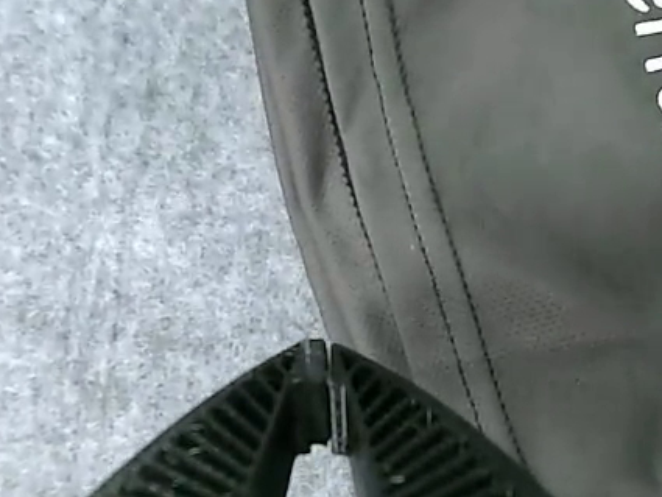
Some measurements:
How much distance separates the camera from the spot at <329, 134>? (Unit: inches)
6.3 inches.
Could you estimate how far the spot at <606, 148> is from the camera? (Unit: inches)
6.0 inches.
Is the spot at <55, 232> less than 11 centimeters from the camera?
No.
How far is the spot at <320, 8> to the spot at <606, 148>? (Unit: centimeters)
7.0 centimeters.
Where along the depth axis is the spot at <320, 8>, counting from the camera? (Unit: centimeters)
15.8 centimeters.
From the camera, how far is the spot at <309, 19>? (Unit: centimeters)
15.9 centimeters.
